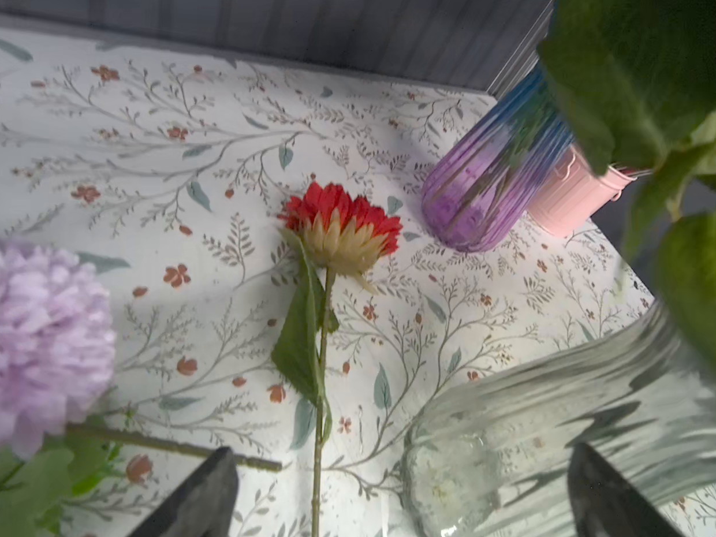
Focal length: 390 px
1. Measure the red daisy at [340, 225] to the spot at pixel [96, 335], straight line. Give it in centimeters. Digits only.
17.1
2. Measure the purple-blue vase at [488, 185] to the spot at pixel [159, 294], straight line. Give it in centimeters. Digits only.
28.3
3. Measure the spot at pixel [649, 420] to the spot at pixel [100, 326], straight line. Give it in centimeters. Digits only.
19.4
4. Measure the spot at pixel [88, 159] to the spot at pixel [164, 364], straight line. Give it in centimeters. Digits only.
15.8
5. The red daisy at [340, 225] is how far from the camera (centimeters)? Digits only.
27.9
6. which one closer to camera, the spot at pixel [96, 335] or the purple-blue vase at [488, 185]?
spot at pixel [96, 335]
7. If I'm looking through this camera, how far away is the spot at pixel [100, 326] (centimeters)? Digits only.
13.2
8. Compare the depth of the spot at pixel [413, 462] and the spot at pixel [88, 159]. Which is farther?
spot at pixel [88, 159]
